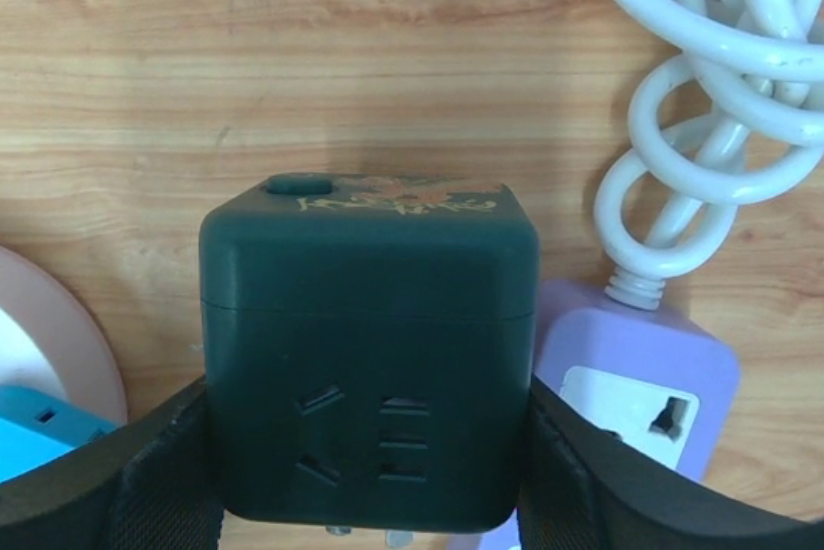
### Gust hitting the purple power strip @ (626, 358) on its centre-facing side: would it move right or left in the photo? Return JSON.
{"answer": "right"}

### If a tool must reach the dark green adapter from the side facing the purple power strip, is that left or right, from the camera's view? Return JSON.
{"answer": "right"}

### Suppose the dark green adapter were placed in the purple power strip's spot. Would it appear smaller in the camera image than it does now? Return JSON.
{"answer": "yes"}

